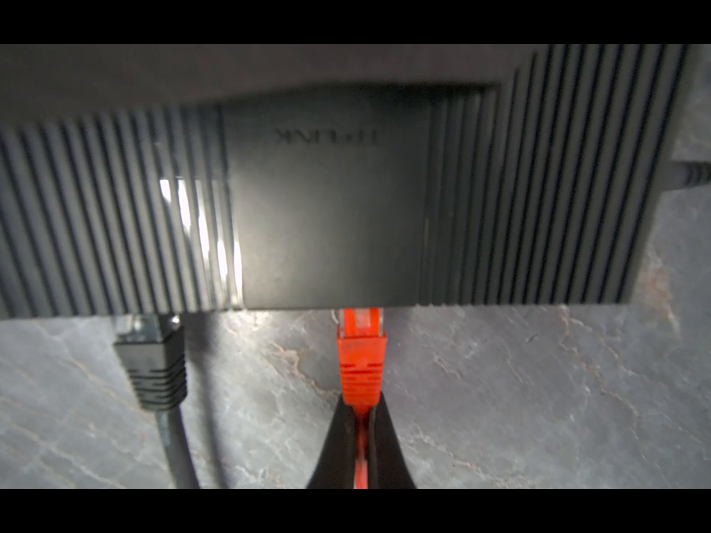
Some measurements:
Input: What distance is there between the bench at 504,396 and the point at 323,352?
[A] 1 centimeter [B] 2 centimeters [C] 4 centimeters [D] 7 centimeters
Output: D
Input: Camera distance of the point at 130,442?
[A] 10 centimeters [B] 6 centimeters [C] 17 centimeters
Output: A
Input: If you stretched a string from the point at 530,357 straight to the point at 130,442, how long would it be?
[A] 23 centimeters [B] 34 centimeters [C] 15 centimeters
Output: C
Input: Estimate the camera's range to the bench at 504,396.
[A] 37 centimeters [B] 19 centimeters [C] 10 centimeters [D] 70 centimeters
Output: C
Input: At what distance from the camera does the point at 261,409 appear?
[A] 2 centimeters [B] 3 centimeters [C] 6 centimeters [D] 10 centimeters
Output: D
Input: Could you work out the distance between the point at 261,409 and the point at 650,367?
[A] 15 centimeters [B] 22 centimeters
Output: A
